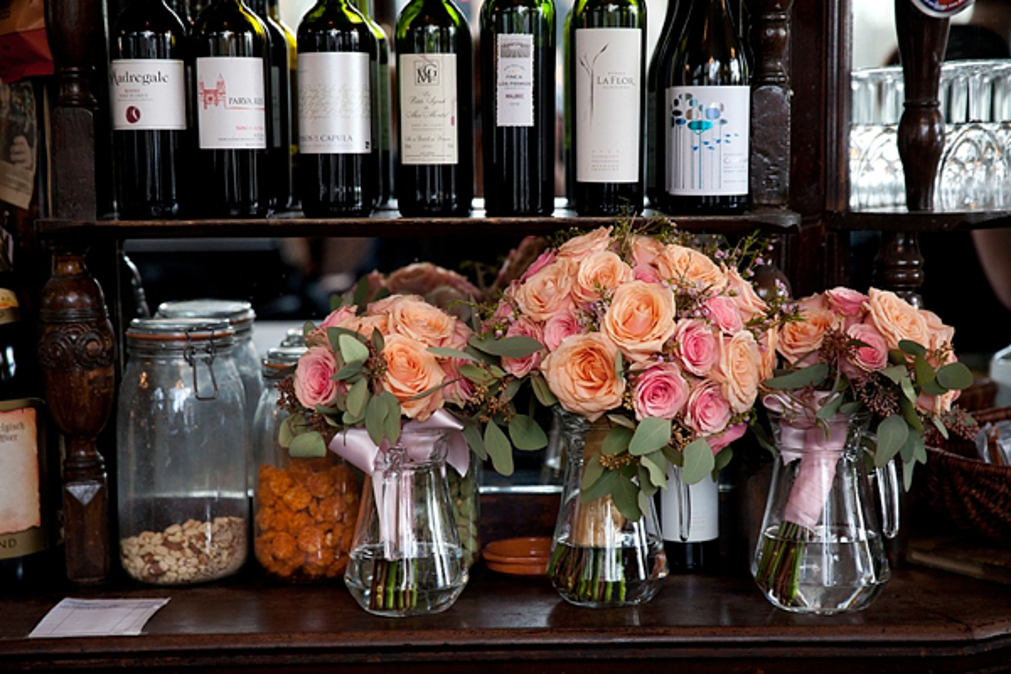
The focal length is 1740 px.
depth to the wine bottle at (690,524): 5.9 ft
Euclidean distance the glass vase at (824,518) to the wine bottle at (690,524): 0.5 ft
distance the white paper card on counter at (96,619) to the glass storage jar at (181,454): 0.7 ft
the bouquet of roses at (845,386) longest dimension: 1.0 ft
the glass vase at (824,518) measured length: 0.6 ft
